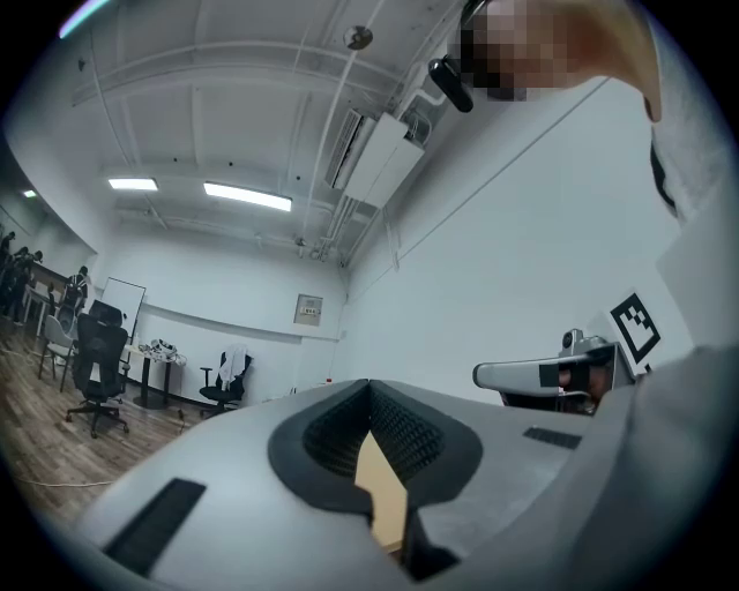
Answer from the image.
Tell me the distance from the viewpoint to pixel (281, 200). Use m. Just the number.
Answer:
1.862
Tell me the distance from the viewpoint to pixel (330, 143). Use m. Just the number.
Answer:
1.716
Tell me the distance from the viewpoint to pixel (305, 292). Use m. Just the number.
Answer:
3.181
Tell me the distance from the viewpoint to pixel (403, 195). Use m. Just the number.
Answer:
2.104
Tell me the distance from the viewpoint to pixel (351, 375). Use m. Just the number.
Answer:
2.400
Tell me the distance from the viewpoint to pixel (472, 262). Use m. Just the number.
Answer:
0.997
